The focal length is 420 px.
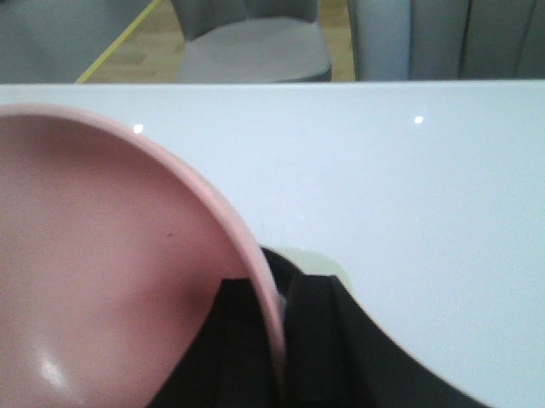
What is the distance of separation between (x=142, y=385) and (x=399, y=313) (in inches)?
9.98

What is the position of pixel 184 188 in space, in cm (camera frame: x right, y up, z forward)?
(-2.6, 0.2, 12.5)

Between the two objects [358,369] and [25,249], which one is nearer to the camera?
[358,369]

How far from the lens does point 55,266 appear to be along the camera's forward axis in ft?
0.47

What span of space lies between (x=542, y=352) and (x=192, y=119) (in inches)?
17.81

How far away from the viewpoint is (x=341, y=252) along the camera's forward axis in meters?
0.39

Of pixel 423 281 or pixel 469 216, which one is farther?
pixel 469 216

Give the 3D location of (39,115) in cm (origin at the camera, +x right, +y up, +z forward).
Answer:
(-6.3, 2.1, 11.5)

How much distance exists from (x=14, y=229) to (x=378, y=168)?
1.245 feet

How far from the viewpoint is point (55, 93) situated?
0.67 m

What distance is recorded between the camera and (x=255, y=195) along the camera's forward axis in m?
0.45

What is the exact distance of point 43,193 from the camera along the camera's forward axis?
13.5cm

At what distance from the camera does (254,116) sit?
552mm

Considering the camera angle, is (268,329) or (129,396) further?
(129,396)

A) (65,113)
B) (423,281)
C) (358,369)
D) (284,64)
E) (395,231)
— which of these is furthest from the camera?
(284,64)

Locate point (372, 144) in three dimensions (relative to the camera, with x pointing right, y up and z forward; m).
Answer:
(0.118, 0.057, 0.483)

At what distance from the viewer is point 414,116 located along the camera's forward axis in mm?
507

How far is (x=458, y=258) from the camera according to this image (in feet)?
1.22

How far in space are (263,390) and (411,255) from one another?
1.099ft

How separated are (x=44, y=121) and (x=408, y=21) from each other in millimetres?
934

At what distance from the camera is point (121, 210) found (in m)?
0.14

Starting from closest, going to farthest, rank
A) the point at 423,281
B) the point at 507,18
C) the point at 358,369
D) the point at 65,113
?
the point at 358,369, the point at 65,113, the point at 423,281, the point at 507,18

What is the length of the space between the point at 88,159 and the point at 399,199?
13.83 inches
